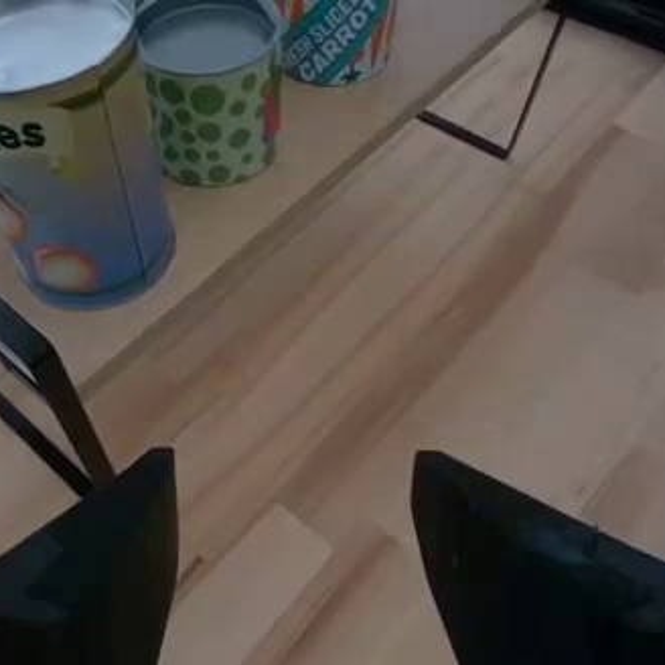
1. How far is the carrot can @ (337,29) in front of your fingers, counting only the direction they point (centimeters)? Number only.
24.2
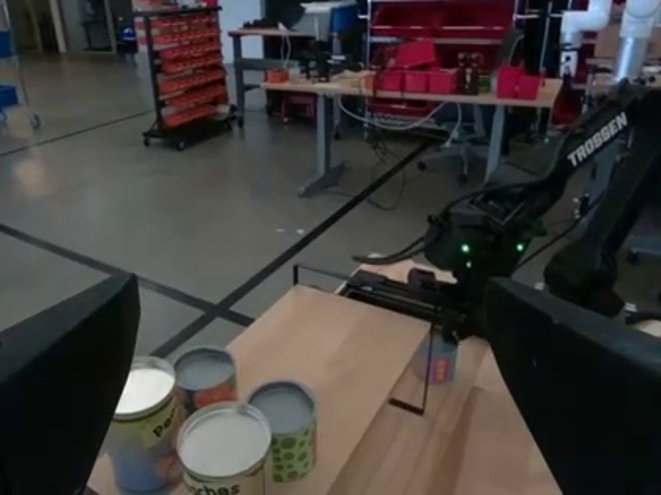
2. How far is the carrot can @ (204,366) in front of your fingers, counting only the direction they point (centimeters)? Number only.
32.5
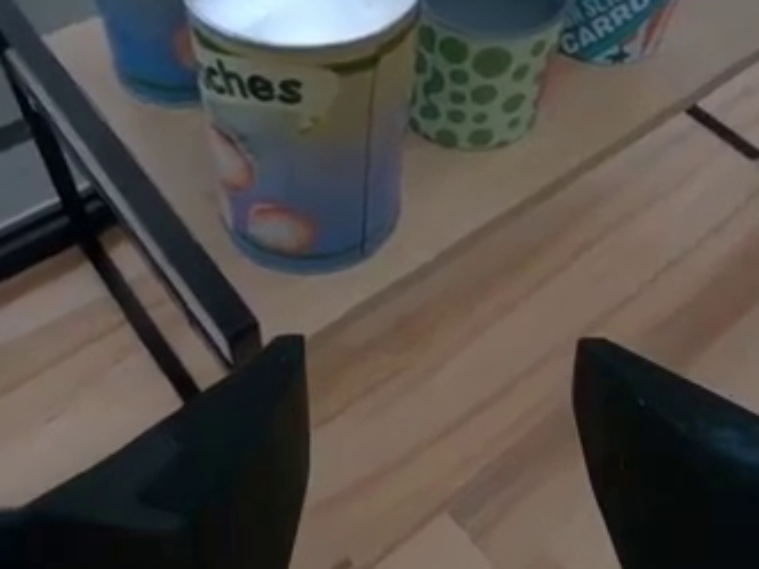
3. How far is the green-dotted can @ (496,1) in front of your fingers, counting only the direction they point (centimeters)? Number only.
19.0
